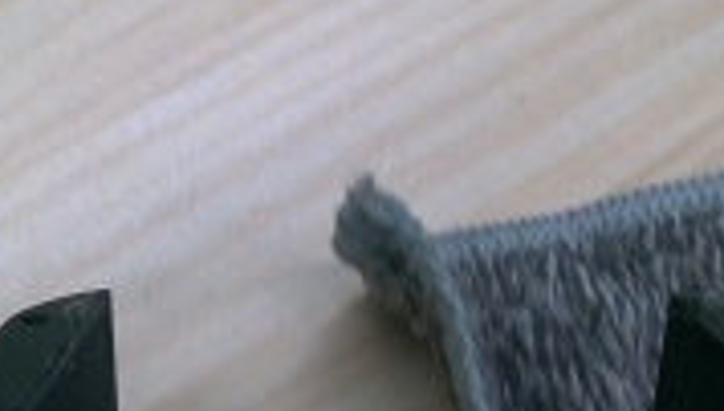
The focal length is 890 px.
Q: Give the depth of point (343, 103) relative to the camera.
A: 14 centimetres.
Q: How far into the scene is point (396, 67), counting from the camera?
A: 14 centimetres.
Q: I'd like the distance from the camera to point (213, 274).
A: 12 centimetres.
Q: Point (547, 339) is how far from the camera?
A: 13 centimetres.
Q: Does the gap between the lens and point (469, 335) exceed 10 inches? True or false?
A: False.
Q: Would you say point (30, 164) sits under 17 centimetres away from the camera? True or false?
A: True.
